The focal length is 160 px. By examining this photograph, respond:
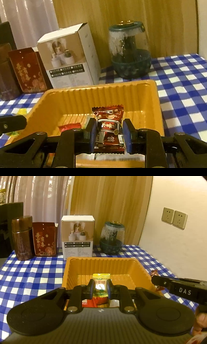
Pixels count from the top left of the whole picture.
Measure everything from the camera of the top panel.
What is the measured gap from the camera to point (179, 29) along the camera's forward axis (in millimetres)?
546

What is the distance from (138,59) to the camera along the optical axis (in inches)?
18.66

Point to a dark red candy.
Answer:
(108, 124)

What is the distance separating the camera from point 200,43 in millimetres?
553

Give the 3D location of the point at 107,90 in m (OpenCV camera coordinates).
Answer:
(0.010, 0.014, 0.374)

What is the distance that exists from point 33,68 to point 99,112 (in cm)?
43.4

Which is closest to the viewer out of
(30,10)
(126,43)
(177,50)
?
(126,43)

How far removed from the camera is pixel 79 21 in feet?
1.778

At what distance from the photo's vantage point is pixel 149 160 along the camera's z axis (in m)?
0.063

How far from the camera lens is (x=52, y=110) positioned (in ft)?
1.326

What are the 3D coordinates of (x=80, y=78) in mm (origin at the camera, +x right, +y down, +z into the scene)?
(-67, -17, 483)

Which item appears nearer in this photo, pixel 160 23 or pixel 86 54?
pixel 86 54

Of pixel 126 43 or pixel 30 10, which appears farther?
pixel 30 10

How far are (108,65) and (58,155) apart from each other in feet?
1.830

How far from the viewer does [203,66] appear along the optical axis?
486 mm

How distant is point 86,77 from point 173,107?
25.4 centimetres

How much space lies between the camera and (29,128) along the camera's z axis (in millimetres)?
320

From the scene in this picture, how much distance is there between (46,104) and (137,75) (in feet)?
0.916
